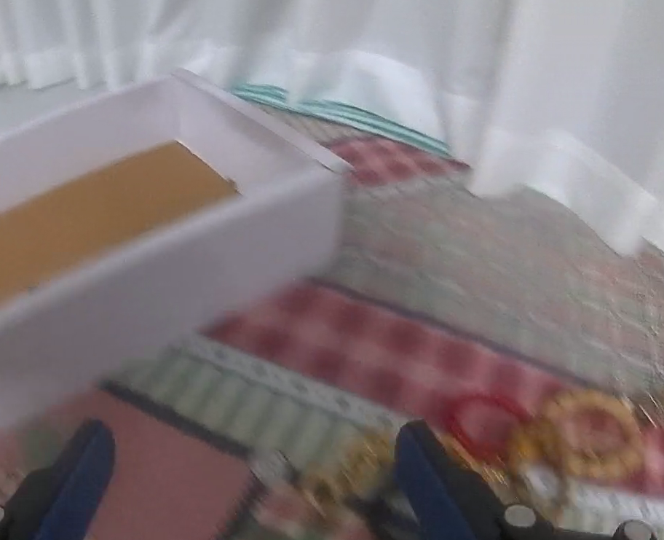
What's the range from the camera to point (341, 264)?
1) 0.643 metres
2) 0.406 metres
2) 0.406 metres
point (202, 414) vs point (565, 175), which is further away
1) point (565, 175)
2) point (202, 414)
1) point (565, 175)
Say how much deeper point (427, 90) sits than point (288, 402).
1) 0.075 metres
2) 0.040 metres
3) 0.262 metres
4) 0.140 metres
3) 0.262 metres
